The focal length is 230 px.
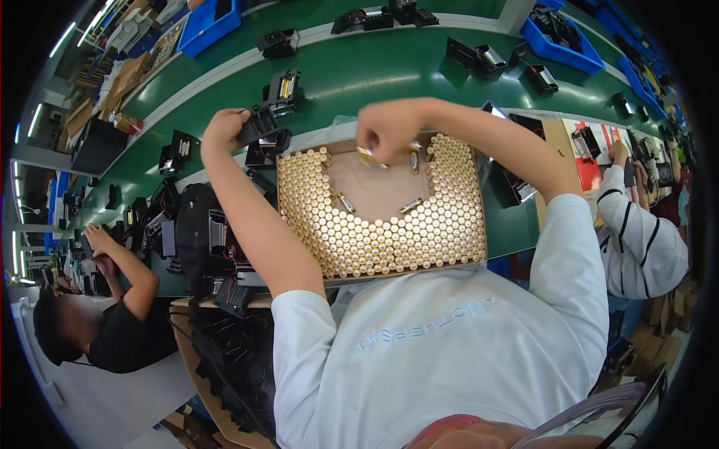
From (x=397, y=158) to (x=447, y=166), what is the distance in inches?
4.28

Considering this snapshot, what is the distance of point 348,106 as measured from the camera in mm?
500

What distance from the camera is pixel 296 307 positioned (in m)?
0.27

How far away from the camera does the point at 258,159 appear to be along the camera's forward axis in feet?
1.53

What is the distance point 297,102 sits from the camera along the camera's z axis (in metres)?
0.47

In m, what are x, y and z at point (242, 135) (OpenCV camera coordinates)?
(-0.224, -0.188, 0.390)

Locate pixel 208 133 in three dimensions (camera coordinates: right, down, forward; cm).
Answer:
(-23.9, -15.7, 29.4)

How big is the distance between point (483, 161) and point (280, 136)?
42.9 centimetres

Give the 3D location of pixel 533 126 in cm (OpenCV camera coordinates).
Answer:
(41.9, -24.3, 37.7)

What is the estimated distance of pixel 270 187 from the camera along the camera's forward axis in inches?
18.26

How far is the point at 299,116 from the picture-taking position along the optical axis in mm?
513

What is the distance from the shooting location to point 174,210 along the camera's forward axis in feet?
1.60

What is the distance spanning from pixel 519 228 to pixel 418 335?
1.168 ft

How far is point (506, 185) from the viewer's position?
1.281ft

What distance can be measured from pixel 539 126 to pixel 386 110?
40.8 cm

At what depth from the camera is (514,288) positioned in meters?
0.25
